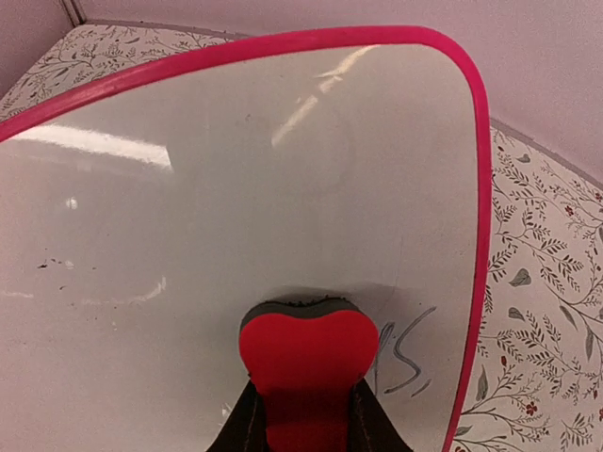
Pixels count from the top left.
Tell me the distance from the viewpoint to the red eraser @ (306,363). Close to 0.079 m.
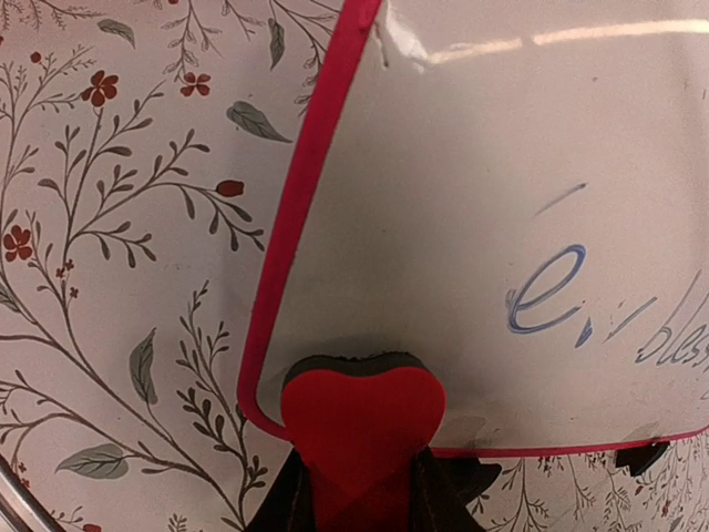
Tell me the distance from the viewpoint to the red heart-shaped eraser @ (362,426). Close to 0.079 m.
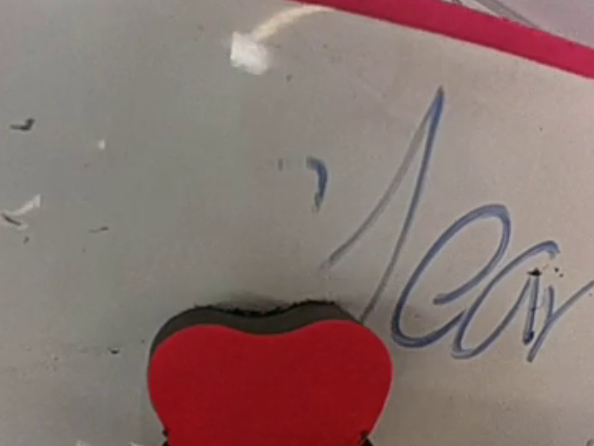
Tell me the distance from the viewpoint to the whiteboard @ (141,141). Close to 0.086 m.
